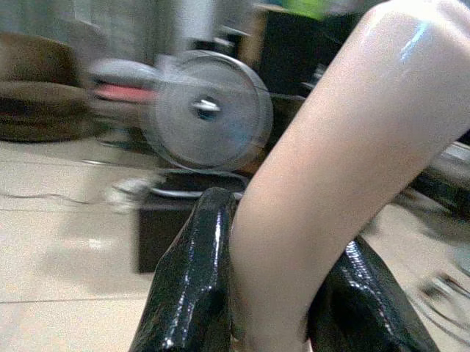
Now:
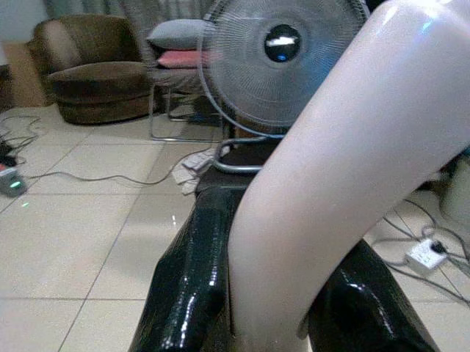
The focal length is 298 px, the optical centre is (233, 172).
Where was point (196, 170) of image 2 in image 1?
[131, 193]
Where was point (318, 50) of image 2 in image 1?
[231, 114]
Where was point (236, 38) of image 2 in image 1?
[173, 98]
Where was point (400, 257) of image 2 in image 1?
hidden
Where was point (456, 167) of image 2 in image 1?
hidden
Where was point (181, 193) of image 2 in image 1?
[118, 213]
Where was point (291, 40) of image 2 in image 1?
[213, 106]
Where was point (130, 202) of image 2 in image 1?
[65, 219]
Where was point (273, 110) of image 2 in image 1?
[197, 153]
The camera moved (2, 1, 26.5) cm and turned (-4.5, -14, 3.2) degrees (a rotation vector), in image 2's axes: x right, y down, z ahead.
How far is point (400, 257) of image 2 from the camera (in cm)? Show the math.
Match in image 1: hidden, so can't triangulate
Depth ≈ 88.6 cm
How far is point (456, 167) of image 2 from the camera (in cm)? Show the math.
Match in image 1: hidden, so can't triangulate
Depth ≈ 96.6 cm
